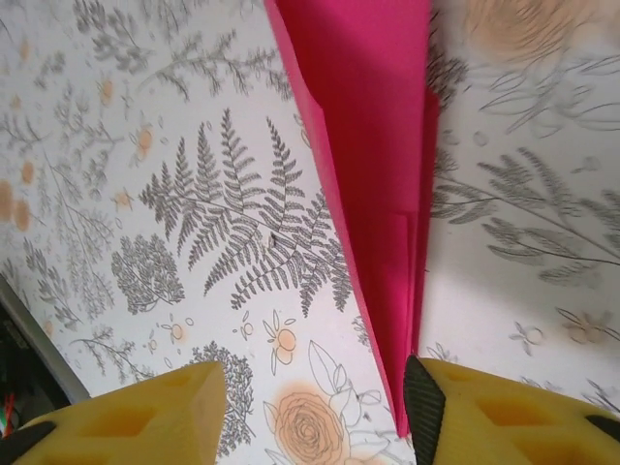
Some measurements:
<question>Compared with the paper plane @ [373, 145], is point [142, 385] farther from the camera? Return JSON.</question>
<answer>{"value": false}</answer>
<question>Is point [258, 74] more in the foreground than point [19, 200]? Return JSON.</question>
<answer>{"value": true}</answer>
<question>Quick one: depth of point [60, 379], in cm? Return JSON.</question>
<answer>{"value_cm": 30.2}</answer>
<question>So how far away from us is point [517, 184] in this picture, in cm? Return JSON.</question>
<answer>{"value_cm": 13.0}</answer>
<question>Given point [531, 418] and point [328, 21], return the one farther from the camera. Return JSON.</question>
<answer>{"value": "point [328, 21]"}</answer>
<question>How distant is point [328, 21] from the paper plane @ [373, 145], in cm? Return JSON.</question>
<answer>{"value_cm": 5.8}</answer>
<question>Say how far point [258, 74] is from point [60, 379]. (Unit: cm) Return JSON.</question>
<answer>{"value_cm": 28.8}</answer>
